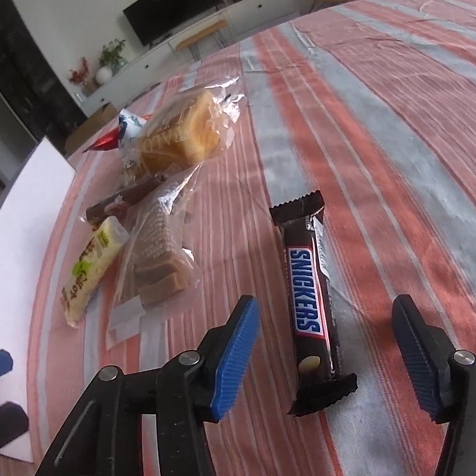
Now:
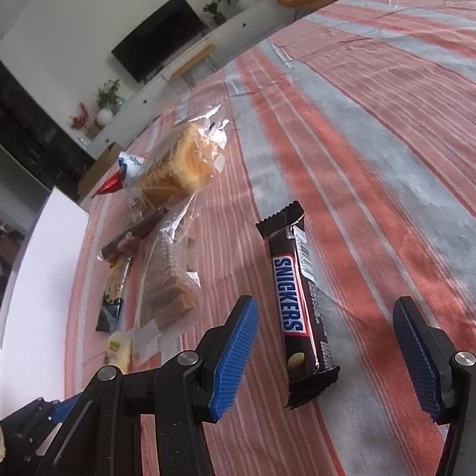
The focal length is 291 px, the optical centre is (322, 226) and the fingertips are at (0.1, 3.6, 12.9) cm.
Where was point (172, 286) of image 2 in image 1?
[165, 262]
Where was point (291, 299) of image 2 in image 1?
[308, 296]
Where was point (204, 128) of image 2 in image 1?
[219, 98]
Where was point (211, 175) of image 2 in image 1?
[221, 148]
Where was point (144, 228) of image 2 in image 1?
[136, 194]
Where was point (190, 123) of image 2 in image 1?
[205, 90]
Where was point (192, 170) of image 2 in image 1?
[199, 139]
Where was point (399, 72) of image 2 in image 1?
[429, 80]
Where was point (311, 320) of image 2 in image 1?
[328, 321]
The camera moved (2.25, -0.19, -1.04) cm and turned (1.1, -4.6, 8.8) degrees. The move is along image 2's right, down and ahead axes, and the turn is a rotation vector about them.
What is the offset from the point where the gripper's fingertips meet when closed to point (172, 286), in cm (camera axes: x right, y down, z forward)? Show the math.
Same point in image 1: (165, 262)
Lens distortion: too large to triangulate
Depth: about 16.6 cm
Right of the camera: about -9.6 cm
Down from the camera: about 3.9 cm
From the fingertips = (right, down, depth) - fingertips = (-9.6, 3.9, 16.6) - (0.1, 3.6, 12.9) = (-9.7, 0.3, 3.7) cm
Between the fingers? no
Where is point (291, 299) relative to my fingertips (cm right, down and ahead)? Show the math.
Same point in image 1: (308, 296)
Lens distortion: small
Without the rotation = (308, 296) rotated by (-1.1, 4.6, -8.8) degrees = (343, 302)
Parallax in x = 343 - 291 = 52 px
Pixels from centre = 343 - 322 = 21 px
Depth = (focal length * move right - pixels from centre * move ahead) / parallax = (291 * 2.25 - 21 * (-1.04)) / 52 = (654.75 - (-21.84)) / 52 = 676.59 / 52 = 13.0 cm
Right of the camera = (x - centre x) * depth / focal length = (291 - 322) * 13.0 / 291 = -1.4 cm
Down from the camera = (y - centre y) * depth / focal length = (299 - 226) * 13.0 / 291 = 3.3 cm
From the fingertips = (right, down, depth) - fingertips = (-1.4, 3.3, 13.0) - (0.1, 3.6, 12.9) = (-1.5, -0.3, 0.1) cm
Between the fingers? yes
